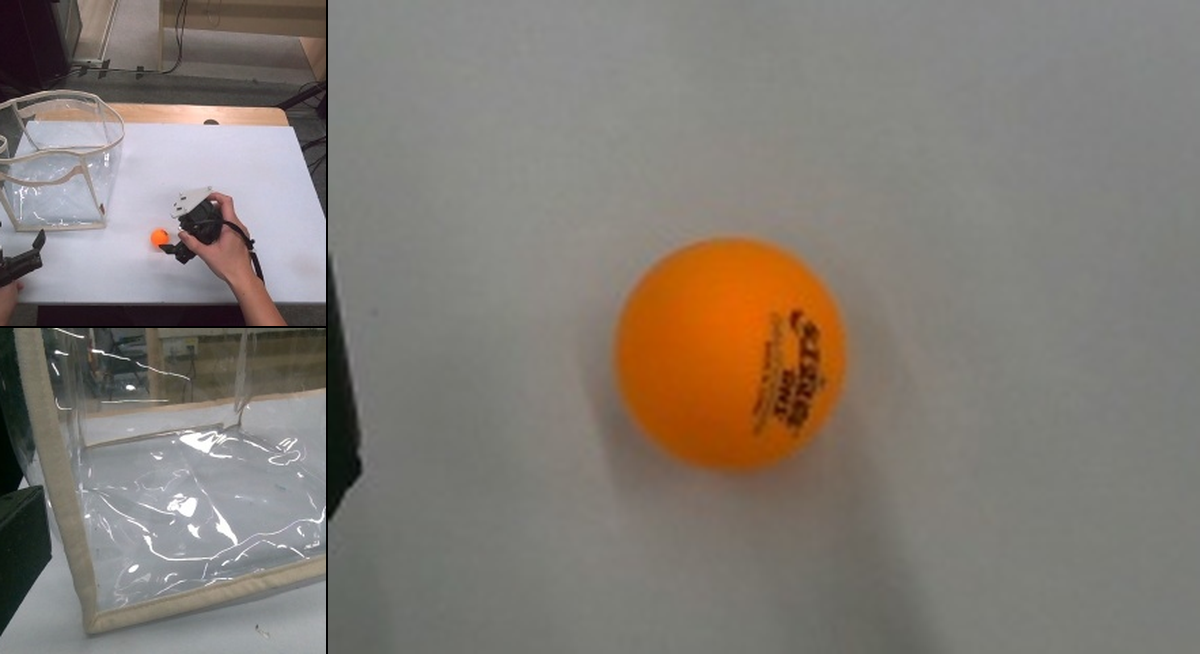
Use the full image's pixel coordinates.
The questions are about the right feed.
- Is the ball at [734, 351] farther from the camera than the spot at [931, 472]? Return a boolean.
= False
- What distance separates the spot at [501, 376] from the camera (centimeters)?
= 17.6
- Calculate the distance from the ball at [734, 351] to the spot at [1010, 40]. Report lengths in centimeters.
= 11.4
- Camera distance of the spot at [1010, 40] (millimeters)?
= 208
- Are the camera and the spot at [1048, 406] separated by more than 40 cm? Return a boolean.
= False
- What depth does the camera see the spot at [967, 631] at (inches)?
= 6.6
